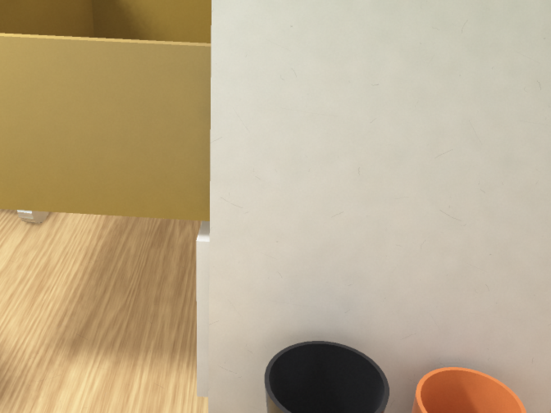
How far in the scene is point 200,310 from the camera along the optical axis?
466 mm

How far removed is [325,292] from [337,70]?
0.512 feet

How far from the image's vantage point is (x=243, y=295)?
0.436 meters

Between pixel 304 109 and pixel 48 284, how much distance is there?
40.9cm

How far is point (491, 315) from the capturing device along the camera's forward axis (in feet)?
1.440

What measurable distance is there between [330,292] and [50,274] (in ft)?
1.222

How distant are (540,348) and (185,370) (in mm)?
291

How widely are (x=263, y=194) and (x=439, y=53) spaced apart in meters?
0.135

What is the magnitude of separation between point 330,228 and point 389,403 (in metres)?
0.161

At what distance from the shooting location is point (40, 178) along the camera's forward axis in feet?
1.378

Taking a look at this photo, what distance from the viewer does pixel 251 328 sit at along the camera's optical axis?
1.472 ft

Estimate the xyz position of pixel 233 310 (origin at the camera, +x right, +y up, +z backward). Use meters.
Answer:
(-0.030, -0.074, -0.442)

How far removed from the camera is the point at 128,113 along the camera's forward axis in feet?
1.305

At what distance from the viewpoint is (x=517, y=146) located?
382 millimetres

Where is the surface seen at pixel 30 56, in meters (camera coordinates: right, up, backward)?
(-0.153, 0.094, -0.382)

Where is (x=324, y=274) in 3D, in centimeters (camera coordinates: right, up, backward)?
(3.3, -4.6, -42.6)

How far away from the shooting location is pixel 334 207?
403 mm

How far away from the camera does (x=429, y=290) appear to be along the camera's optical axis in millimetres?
430
